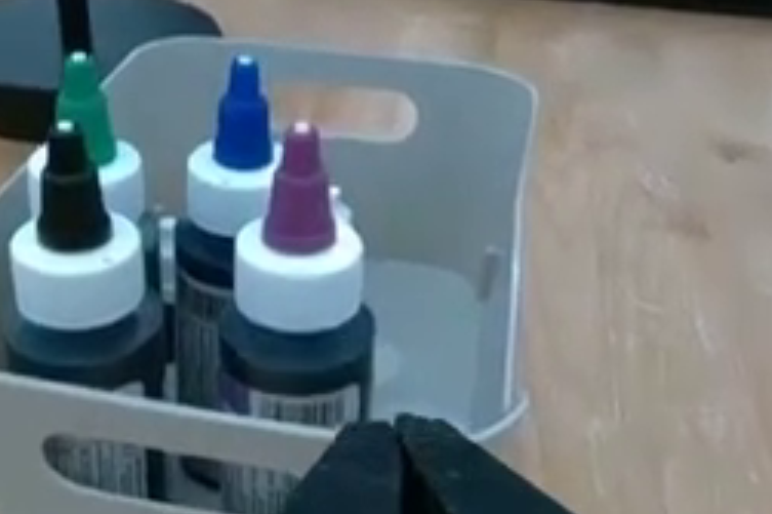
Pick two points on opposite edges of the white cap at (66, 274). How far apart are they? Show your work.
True span ≈ 2.6 cm
Edges: (15, 280), (143, 267)
Apparent span = √((143 − 15)² + (280 − 267)²) = 129 px
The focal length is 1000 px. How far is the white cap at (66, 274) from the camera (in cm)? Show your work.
Depth = focal length × true span / apparent span = 1000 × 2.6 / 129 = 20.2 cm
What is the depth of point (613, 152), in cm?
47.6
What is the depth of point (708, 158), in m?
0.48
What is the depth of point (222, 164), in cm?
23.6
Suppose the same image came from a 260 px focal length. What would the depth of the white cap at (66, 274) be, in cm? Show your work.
Depth = focal length × true span / apparent span = 260 × 2.6 / 129 = 5.2 cm
